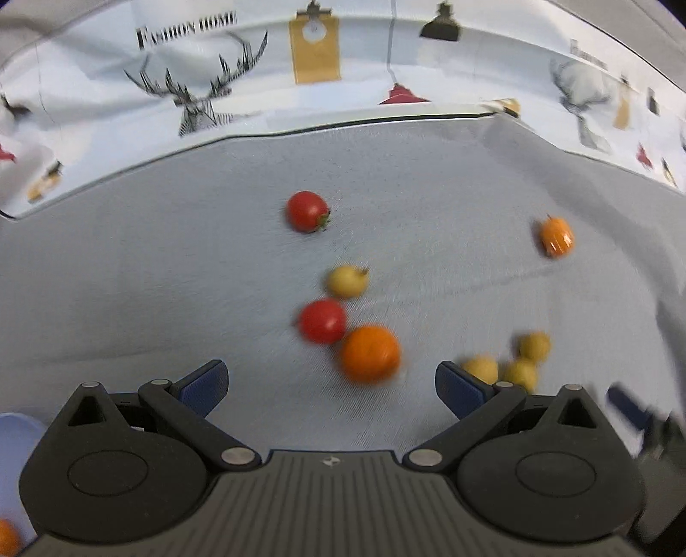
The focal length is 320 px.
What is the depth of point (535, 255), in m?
0.254
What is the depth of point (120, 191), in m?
0.262
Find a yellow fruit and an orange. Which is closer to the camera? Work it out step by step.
Yellow fruit: at (346, 281), depth ≈ 21.3 cm
Orange: at (370, 353), depth ≈ 18.3 cm
Comparison: 18.3 < 21.3
Closer: orange
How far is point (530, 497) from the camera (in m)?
0.041
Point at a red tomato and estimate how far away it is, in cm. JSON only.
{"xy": [322, 321], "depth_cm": 19.9}
